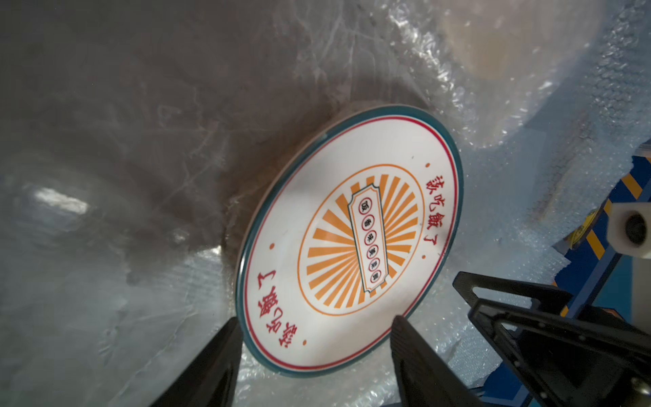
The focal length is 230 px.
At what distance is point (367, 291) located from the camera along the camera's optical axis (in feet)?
0.59

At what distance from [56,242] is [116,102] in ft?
0.18

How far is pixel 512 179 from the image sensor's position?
25.8 cm

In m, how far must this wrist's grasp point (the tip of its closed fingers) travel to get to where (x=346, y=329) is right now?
0.10

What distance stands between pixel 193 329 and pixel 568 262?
31.38 inches

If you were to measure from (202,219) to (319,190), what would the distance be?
60mm

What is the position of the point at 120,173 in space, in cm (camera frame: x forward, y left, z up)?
(8.8, 7.6, 1.0)

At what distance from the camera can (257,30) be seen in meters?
0.10

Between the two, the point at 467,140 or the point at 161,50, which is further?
the point at 467,140

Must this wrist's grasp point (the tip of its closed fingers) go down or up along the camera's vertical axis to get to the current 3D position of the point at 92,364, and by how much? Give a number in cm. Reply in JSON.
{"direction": "down", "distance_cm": 2.1}

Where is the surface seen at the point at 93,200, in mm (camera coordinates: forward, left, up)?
(86, 85, 0)

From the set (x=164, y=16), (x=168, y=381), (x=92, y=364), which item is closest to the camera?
(x=164, y=16)

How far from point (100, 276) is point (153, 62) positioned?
0.08 meters

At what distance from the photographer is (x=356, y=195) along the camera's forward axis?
0.14 metres

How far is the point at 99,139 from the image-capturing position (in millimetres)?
82

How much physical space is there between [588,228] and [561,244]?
0.12 meters

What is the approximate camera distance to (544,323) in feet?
0.44

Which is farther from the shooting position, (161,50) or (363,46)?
(363,46)

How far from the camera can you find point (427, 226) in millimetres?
186

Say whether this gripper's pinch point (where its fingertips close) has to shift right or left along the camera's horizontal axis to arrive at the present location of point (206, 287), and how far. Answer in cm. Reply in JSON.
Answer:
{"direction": "left", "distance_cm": 5.9}

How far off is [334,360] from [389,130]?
159 mm

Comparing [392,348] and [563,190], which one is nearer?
[392,348]

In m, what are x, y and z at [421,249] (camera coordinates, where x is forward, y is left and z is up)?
(0.194, -0.088, -0.039)

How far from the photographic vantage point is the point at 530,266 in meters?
0.41

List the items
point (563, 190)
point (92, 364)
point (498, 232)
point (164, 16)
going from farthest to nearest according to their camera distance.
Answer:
point (563, 190) → point (498, 232) → point (92, 364) → point (164, 16)

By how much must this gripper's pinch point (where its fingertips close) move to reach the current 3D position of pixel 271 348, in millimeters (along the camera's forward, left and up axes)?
(38, 28, -31)

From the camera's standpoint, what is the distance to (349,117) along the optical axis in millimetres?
109
